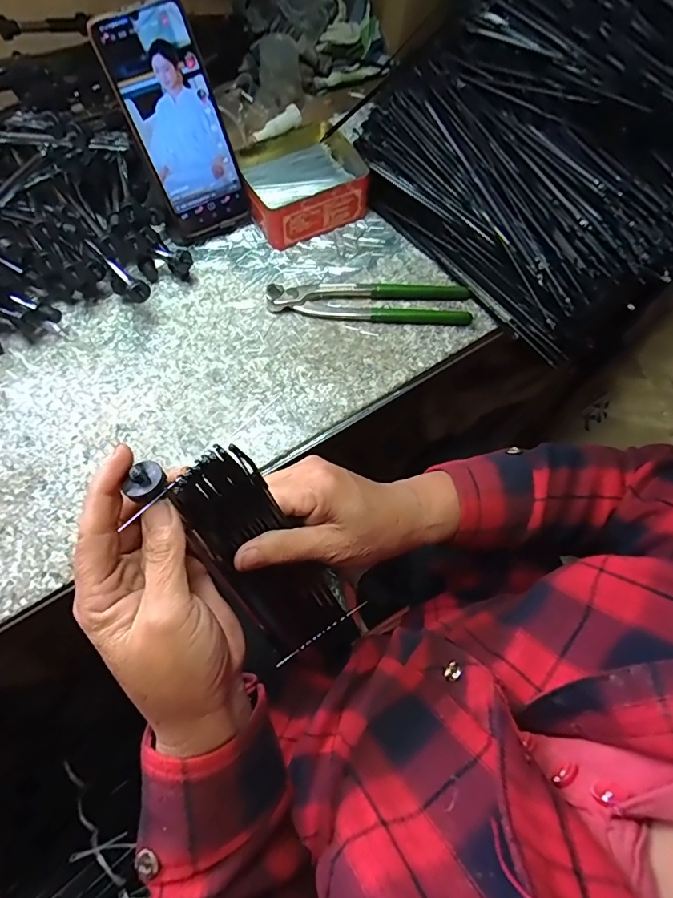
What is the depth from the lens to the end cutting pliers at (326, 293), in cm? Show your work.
Opposite edges: (265, 294), (468, 299)
Real size across the line of sight ≈ 20.0 cm
Apparent size = √((468 - 265)² + (299 - 294)²) = 203 px
Focal length ≈ 460 px
Depth = focal length × real size / apparent size = 460 × 20.0 / 203 = 45.3 cm
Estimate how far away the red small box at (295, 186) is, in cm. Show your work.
Opposite edges: (251, 213), (367, 167)
Real size across the line of sight ≈ 13.4 cm
Apparent size = √((367 - 251)² + (213 - 167)²) = 125 px
Depth = focal length × real size / apparent size = 460 × 13.4 / 125 = 49.3 cm
